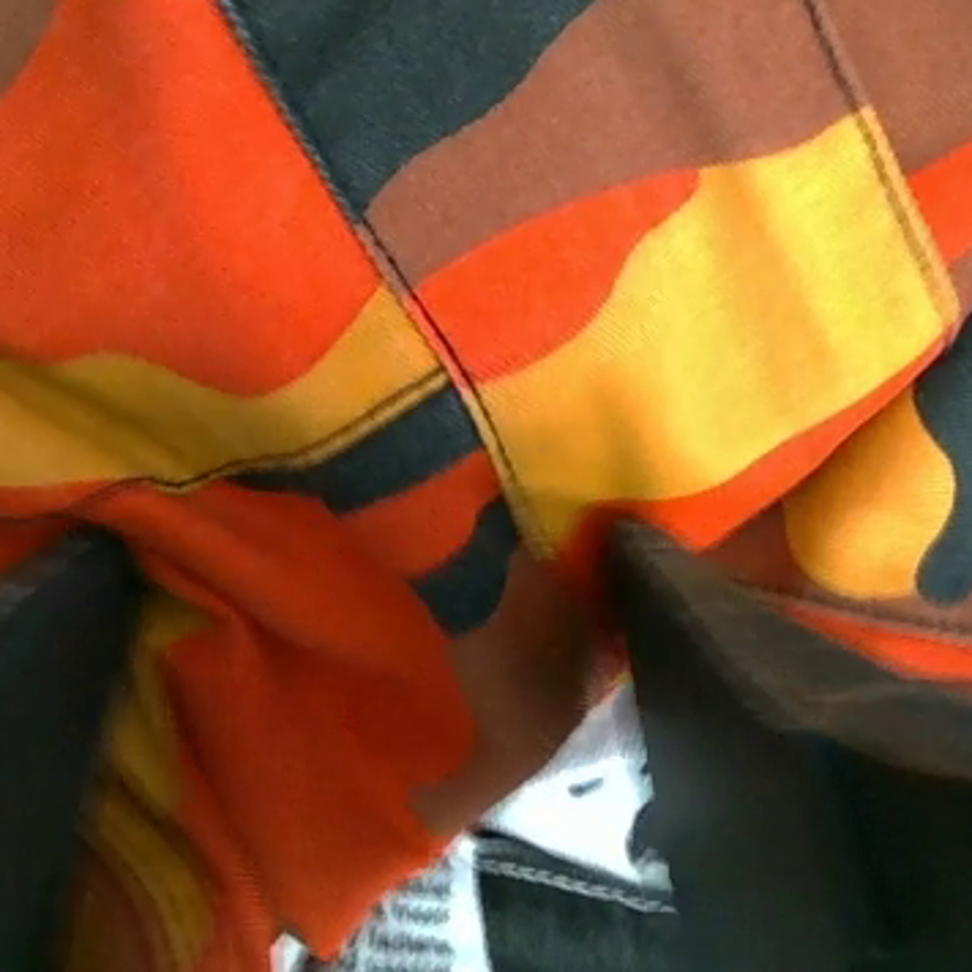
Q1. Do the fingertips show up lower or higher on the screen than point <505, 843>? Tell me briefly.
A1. The fingertips are higher in the frame.

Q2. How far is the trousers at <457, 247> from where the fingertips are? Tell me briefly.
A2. The trousers at <457, 247> is 4.7 cm away.

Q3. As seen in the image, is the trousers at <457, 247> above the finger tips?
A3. Yes.

